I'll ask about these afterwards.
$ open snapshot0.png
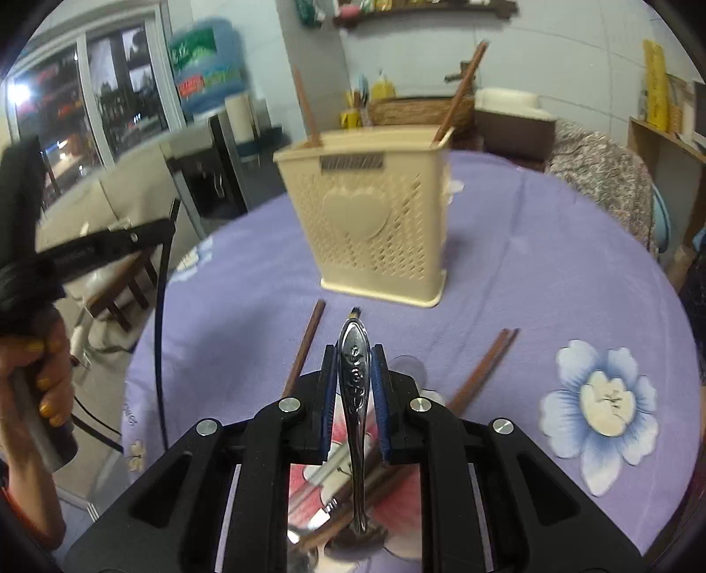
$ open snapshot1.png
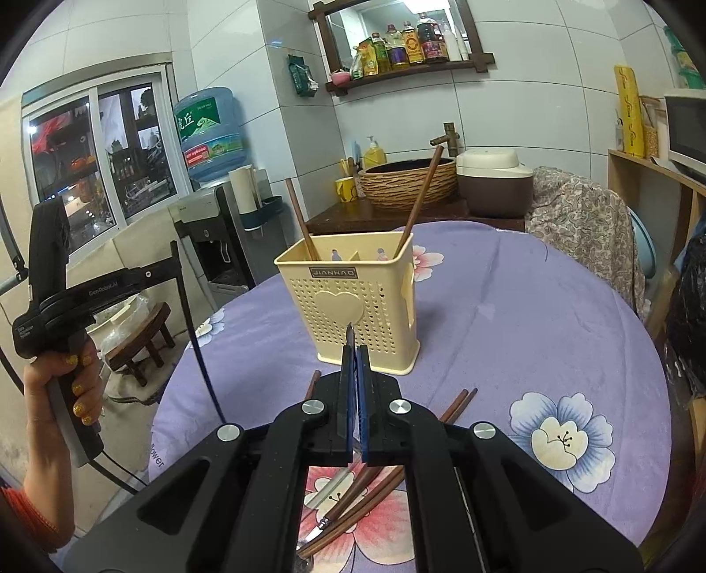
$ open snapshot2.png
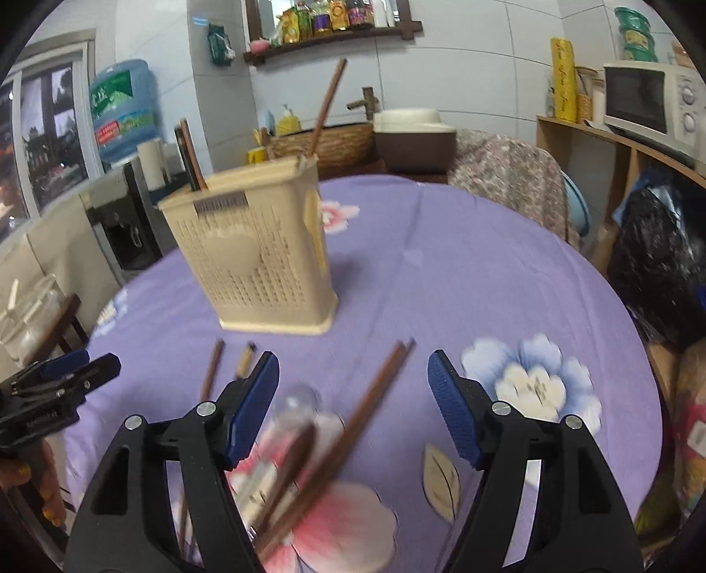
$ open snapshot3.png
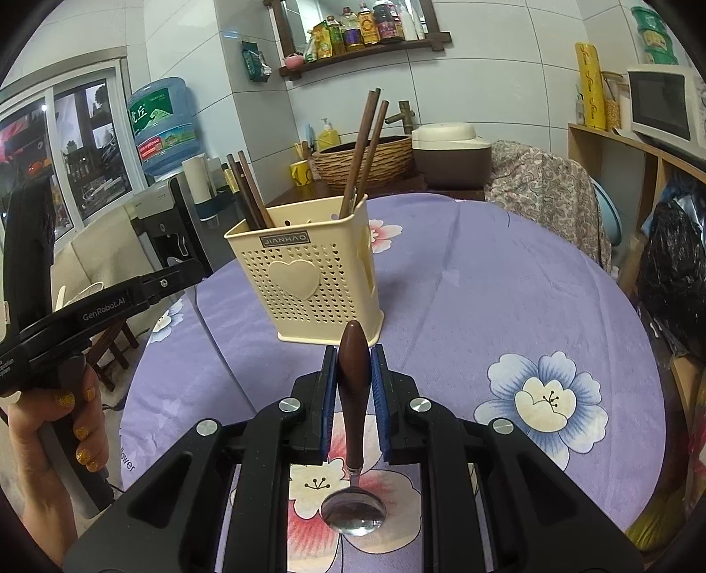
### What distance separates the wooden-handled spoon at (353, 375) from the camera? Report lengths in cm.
11.0 cm

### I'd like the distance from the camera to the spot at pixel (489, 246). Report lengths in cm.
40.9 cm

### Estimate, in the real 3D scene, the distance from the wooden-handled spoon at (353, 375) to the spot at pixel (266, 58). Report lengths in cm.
134.6 cm

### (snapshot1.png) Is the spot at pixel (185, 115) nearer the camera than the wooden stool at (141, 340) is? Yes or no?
no

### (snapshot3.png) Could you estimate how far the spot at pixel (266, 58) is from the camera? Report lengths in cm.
85.5 cm

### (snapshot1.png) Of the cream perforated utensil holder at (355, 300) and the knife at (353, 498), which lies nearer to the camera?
the knife

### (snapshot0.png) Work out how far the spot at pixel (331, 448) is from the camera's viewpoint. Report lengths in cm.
17.1 cm

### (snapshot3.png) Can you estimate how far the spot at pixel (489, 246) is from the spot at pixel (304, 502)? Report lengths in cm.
43.3 cm

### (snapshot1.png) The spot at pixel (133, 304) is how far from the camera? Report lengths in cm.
54.8 cm

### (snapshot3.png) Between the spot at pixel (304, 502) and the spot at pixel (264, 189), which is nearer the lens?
the spot at pixel (304, 502)

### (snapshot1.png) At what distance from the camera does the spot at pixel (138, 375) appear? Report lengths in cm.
50.8 cm

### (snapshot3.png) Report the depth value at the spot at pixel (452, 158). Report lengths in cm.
62.5 cm

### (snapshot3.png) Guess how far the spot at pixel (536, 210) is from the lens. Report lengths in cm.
60.5 cm

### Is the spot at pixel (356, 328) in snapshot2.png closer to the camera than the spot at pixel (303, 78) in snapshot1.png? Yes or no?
yes

